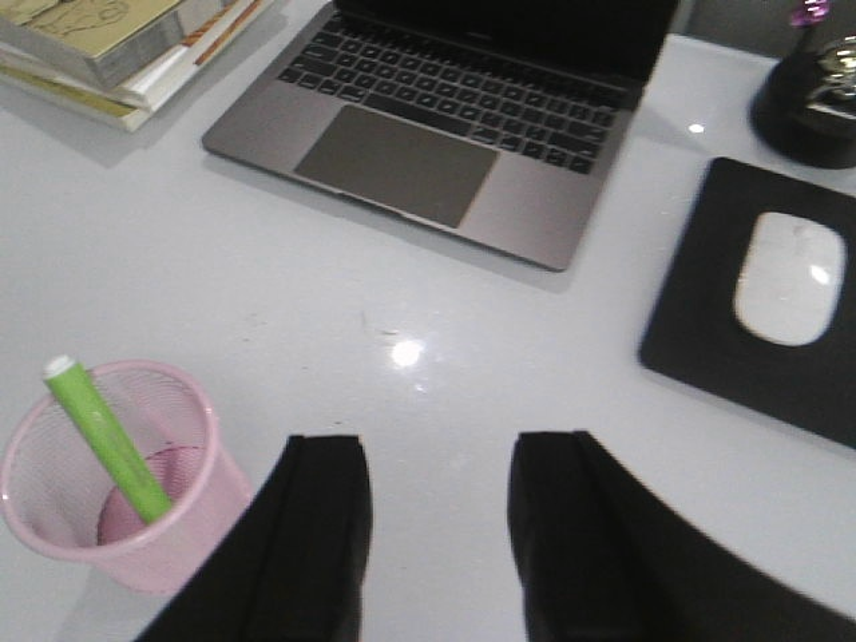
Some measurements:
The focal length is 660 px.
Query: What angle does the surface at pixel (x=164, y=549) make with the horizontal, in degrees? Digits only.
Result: 86
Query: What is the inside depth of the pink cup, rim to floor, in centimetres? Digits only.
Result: 9.1
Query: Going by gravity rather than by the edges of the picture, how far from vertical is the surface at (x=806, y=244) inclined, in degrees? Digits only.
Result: 85
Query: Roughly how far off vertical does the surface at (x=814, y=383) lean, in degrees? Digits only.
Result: 90
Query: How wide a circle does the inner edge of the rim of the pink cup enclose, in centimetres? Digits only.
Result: 8.3
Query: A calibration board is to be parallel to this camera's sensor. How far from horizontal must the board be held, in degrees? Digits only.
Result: 32
